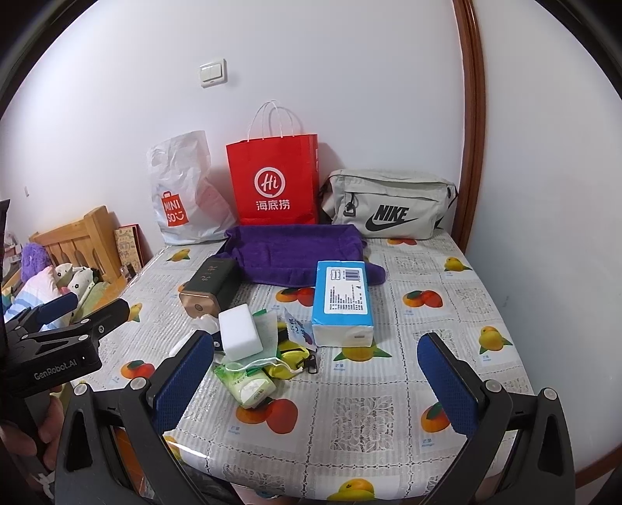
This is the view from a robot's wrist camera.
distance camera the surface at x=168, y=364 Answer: 7.5 centimeters
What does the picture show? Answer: A wide-angle view past an open black gripper shows a table with a fruit-patterned cloth, holding shopping bags, a grey Nike bag, a purple cloth item, a blue and white box and a pile of small items, with a wooden bed in the background.
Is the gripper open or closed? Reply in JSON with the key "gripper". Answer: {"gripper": "open"}
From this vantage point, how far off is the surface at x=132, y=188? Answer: 73.3 centimeters
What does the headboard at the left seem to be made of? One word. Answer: Wood
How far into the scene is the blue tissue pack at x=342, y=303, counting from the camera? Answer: 35.7 centimeters
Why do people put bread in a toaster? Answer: They do it to make the bread warm, brown and crisp.
